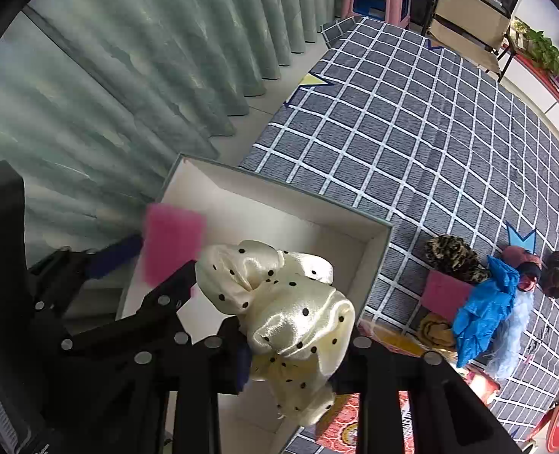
So how far away from us is point x=344, y=326 in this picture (inches)?
Answer:
Looking through the camera, point x=344, y=326 is about 2.9 inches away.
Tell me the distance between point x=344, y=326 and point x=278, y=173. Measure in inches.
Answer:
The real-world distance between point x=344, y=326 and point x=278, y=173 is approximately 9.5 inches.
I'm trying to tell which is farther from the camera, point x=291, y=365 or point x=278, y=173.
Answer:
Of point x=291, y=365 and point x=278, y=173, the one with the larger depth is point x=278, y=173.
Along the viewing direction, how far away is point x=276, y=420 (inches)?
Answer:
The estimated depth of point x=276, y=420 from the camera is 8.9 inches.
Straight-line distance, point x=276, y=420 to point x=319, y=379 (inches)?
Answer:
The straight-line distance between point x=276, y=420 and point x=319, y=379 is 10.1 inches.
